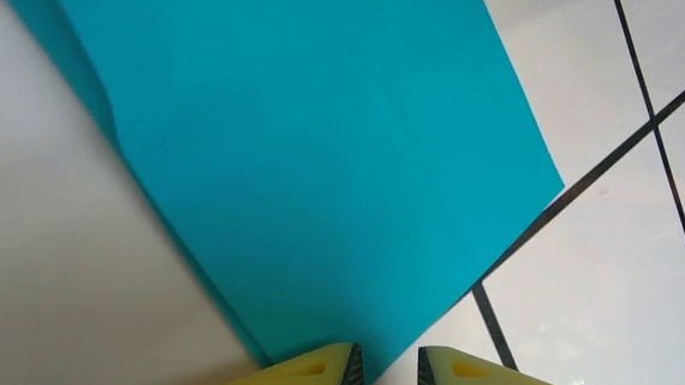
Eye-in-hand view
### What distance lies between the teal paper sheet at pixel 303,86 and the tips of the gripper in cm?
5.8

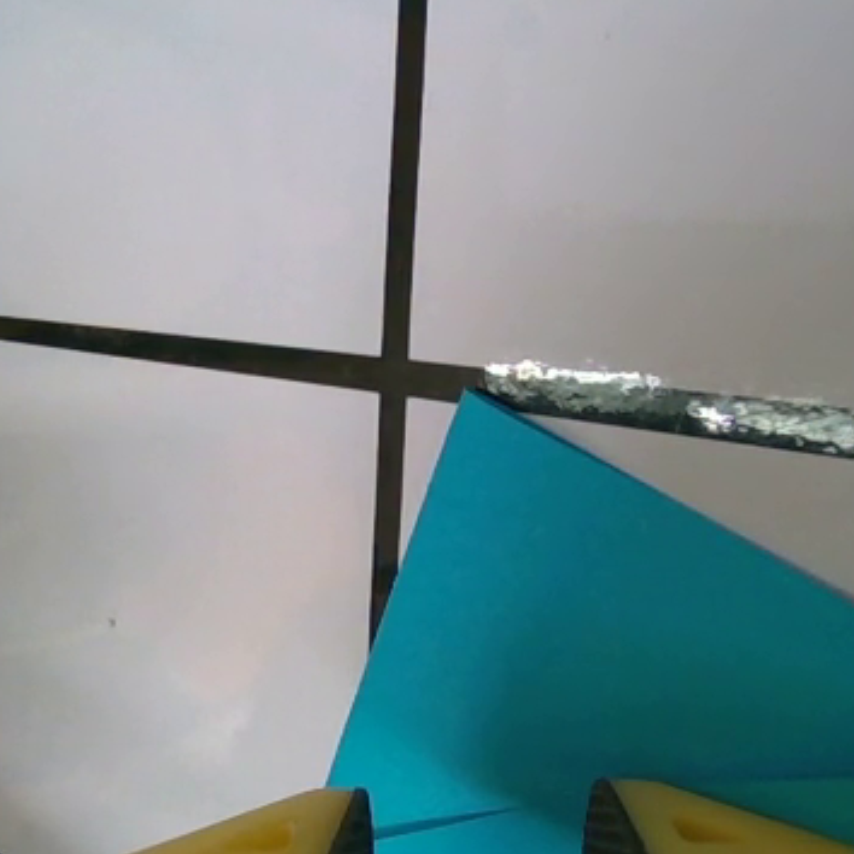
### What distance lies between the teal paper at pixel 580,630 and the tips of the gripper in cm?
2.2

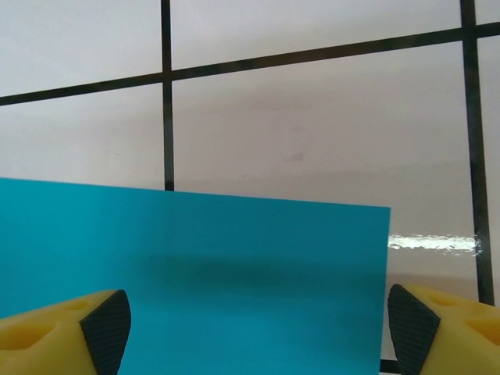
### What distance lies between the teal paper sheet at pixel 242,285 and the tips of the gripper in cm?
1.3

